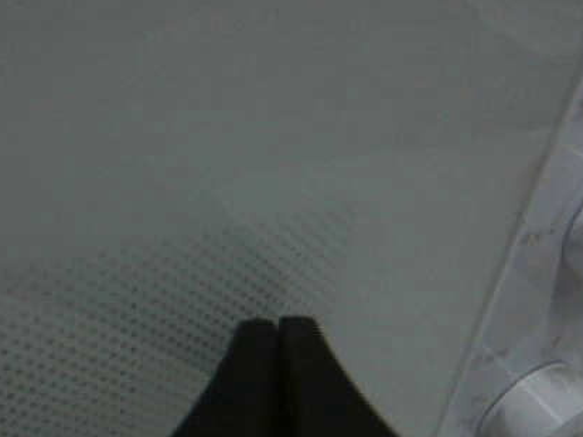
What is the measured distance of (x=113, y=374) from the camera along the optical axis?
0.119 metres

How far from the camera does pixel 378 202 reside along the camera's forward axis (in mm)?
130

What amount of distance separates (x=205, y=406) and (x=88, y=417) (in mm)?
43

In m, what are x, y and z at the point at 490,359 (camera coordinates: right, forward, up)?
(0.054, 0.192, -0.039)

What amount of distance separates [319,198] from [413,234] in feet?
0.088

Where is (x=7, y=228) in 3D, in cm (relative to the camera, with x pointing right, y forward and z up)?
(-3.9, 9.7, -0.1)

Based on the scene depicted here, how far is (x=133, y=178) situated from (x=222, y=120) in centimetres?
1.6

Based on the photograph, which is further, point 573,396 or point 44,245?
point 573,396

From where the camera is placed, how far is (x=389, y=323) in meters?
0.151

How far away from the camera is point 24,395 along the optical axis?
4.42 inches

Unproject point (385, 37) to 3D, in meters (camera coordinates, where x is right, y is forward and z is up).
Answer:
(0.015, 0.111, 0.029)

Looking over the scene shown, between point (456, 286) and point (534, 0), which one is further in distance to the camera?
point (456, 286)

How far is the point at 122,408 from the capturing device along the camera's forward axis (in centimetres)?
12.4

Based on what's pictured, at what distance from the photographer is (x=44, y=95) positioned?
90mm

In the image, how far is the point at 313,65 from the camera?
10.8cm

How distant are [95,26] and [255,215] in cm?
4.1

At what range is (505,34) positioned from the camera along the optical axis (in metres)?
0.123

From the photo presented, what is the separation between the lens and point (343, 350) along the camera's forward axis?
14.7 cm

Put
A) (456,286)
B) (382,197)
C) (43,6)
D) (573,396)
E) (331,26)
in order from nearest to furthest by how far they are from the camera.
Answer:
(43,6) → (331,26) → (382,197) → (456,286) → (573,396)

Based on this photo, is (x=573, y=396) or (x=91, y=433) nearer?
(x=91, y=433)

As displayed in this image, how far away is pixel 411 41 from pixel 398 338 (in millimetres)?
69

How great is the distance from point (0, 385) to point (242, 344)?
0.128 ft

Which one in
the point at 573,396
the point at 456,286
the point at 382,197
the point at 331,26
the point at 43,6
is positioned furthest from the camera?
the point at 573,396
